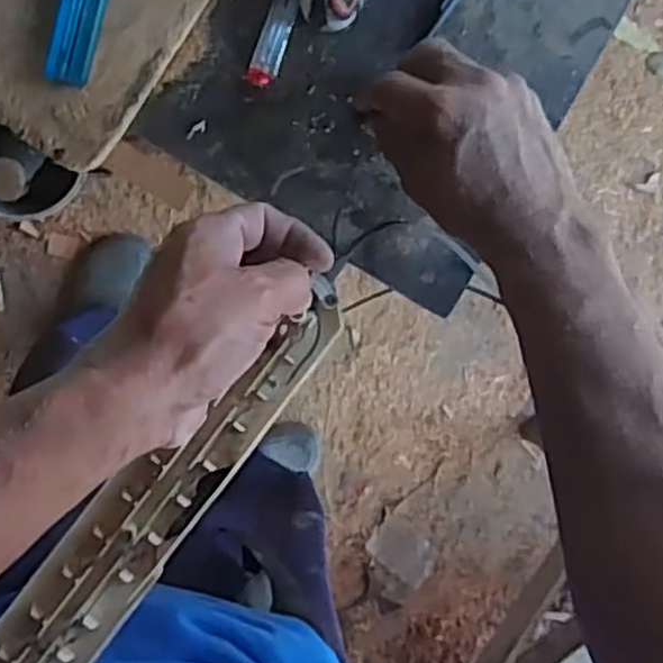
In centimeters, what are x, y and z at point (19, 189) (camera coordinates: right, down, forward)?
(-37.8, -17.3, 91.1)

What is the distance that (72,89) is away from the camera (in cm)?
40.4

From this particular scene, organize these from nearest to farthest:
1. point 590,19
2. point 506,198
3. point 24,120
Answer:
point 506,198 → point 24,120 → point 590,19

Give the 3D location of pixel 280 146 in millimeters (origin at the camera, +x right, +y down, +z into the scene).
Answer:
(-30, -109, 446)

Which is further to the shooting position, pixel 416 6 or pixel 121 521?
pixel 416 6

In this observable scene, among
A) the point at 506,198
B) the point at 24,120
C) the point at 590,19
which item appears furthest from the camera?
the point at 590,19

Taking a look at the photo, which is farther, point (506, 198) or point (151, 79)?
point (151, 79)

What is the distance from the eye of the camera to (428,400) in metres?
1.436

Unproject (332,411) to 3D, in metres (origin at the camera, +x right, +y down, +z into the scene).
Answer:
(-0.001, 0.132, 1.399)

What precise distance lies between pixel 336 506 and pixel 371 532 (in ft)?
0.256

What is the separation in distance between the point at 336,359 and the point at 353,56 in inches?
37.98

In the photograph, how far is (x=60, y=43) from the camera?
0.392m

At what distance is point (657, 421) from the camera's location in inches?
13.73

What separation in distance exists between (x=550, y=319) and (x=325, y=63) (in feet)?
0.646

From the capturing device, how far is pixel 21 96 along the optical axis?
1.320 ft

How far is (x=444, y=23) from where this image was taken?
1.460 feet

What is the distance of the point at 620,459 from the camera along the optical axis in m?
0.349

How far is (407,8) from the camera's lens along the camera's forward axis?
1.445 ft

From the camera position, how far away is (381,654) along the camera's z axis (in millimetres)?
1453

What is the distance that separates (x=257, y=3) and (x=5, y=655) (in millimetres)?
351

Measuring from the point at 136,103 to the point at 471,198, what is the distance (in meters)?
0.194

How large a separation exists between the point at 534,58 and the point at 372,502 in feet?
3.546
